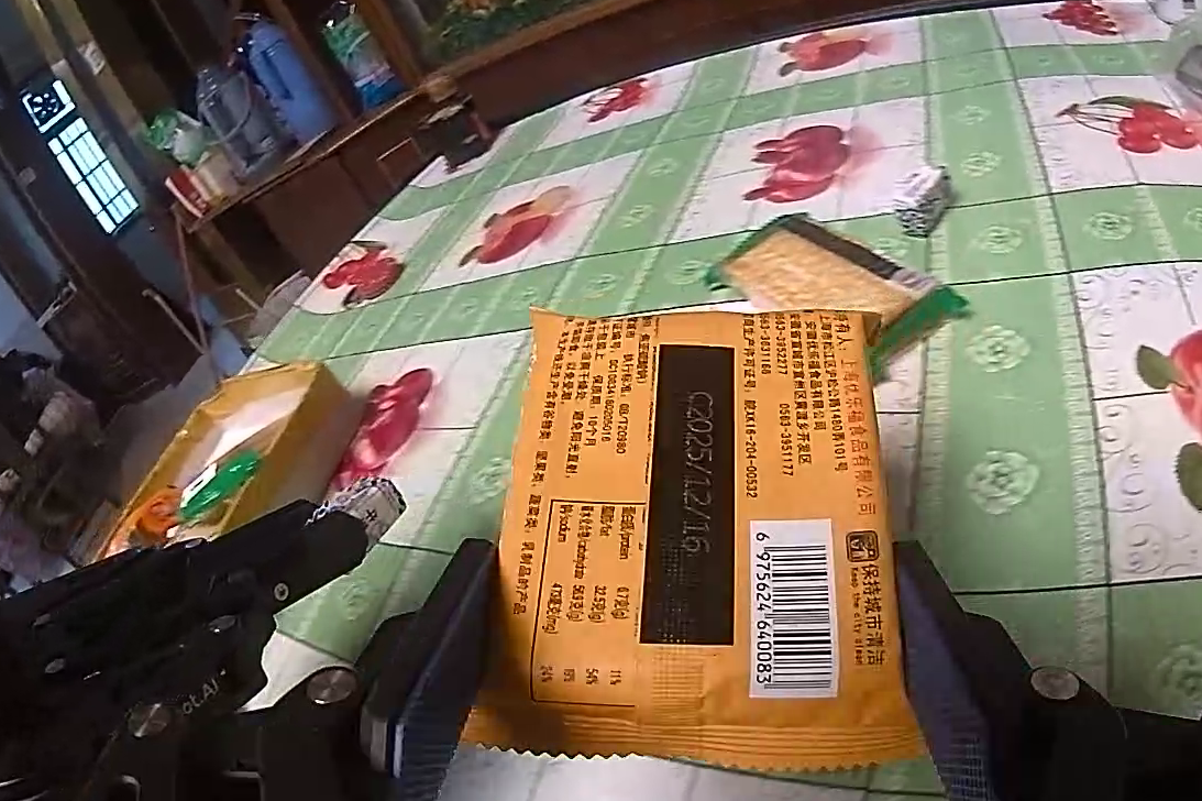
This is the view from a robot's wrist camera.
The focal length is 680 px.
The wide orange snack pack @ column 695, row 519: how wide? The real-world width of the wide orange snack pack @ column 695, row 519 is close to 2.6 inches.
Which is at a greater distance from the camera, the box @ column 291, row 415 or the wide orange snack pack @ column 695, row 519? Comparing how far the box @ column 291, row 415 and the wide orange snack pack @ column 695, row 519 are from the camera, the farther is the box.
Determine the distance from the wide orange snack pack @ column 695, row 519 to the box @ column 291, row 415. The vector from the wide orange snack pack @ column 695, row 519 to the box @ column 291, row 415 has a length of 11.2 inches.
